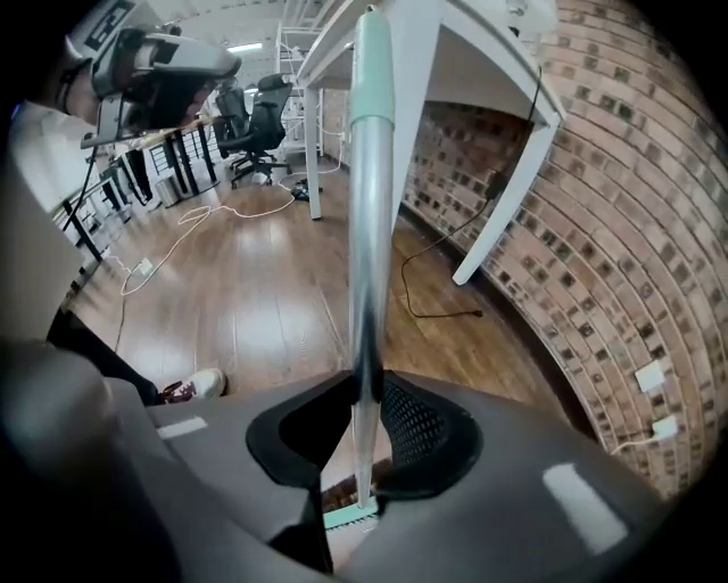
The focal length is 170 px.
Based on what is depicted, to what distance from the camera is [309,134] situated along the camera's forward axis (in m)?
0.626

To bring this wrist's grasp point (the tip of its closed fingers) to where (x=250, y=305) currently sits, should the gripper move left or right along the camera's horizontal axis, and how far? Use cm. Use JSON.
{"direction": "left", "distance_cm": 42.3}

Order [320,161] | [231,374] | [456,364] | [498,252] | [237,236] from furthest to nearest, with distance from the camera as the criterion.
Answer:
[320,161], [237,236], [498,252], [456,364], [231,374]

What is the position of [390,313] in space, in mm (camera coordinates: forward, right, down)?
(614, 89, 96)

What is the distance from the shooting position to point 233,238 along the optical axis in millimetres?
807

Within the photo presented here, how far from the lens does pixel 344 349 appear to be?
0.517 m

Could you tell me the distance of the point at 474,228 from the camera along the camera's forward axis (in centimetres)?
66.5

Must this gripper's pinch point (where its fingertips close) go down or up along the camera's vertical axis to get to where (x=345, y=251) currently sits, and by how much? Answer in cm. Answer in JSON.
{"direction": "up", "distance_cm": 22.7}

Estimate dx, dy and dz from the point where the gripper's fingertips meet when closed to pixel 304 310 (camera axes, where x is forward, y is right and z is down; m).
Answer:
(0.481, -0.213, 0.029)

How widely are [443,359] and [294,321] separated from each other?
51.6 centimetres

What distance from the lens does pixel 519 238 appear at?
50.0cm

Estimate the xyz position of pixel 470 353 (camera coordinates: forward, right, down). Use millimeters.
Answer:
(534, 370, 235)

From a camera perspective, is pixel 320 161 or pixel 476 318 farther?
pixel 320 161

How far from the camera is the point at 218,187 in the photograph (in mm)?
1351

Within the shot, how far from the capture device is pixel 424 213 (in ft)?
2.991

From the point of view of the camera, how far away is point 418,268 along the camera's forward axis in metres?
0.783

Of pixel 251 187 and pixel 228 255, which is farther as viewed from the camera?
pixel 251 187

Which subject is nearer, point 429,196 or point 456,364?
point 456,364

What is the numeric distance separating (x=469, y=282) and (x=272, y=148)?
201.2 centimetres

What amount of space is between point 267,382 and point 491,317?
868 millimetres

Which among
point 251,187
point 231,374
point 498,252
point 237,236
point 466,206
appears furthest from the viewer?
point 251,187

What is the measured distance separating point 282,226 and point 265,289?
47.0cm

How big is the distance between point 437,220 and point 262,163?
1.815 metres

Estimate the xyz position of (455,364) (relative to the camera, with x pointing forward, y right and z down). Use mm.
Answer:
(506, 297, 258)

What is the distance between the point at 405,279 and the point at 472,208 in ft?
1.428

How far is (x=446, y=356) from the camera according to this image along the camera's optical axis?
1.713ft

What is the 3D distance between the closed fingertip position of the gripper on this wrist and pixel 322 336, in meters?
0.462
